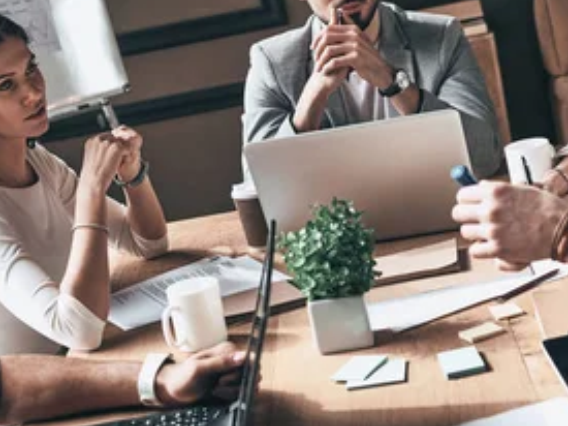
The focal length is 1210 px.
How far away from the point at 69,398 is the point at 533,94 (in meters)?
3.10

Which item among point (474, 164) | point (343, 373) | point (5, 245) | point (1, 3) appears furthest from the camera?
point (1, 3)

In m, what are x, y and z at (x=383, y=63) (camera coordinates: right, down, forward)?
(0.21, -0.32, 2.55)

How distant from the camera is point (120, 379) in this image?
1.63 metres

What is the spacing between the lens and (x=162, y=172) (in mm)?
4226

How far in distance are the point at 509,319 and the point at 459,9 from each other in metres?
2.58

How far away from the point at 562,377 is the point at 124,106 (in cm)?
292

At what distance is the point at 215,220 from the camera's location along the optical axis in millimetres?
2627

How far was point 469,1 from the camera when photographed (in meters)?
4.20

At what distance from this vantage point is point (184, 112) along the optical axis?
4.16 meters

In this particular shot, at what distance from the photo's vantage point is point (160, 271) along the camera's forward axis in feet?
7.53

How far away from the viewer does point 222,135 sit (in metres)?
4.19

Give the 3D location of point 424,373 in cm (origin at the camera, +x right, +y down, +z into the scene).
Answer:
(18, 21, 156)

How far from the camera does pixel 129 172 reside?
7.97 ft

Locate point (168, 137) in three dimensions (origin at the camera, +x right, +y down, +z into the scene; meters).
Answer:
(-0.40, -0.26, 4.19)

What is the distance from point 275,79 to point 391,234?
725mm

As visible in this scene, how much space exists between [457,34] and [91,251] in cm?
112

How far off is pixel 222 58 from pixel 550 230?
273cm

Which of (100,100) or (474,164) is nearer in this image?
(474,164)

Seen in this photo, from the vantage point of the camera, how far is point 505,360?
154 cm

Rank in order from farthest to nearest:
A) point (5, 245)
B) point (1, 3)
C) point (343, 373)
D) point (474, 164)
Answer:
point (1, 3) > point (474, 164) > point (5, 245) > point (343, 373)

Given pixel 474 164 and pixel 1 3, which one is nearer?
pixel 474 164

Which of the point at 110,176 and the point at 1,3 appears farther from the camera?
the point at 1,3
